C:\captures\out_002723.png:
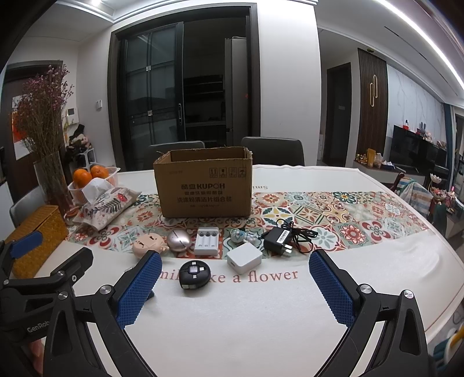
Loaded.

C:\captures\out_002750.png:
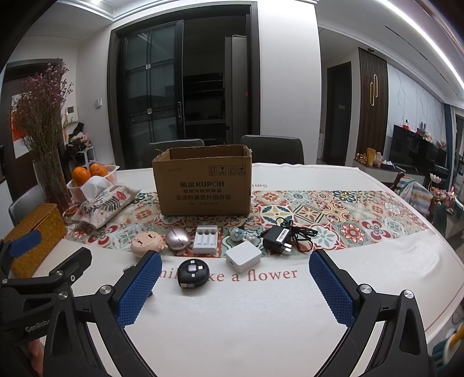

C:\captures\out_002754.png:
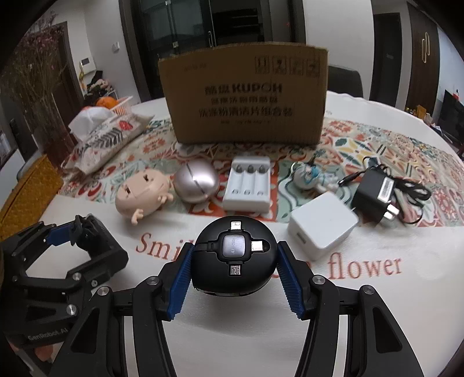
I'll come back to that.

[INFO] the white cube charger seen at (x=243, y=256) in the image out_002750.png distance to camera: 29.8 centimeters
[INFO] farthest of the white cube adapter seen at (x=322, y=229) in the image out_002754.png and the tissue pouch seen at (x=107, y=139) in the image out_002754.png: the tissue pouch
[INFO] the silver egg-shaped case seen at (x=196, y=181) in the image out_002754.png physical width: 4.8 centimeters
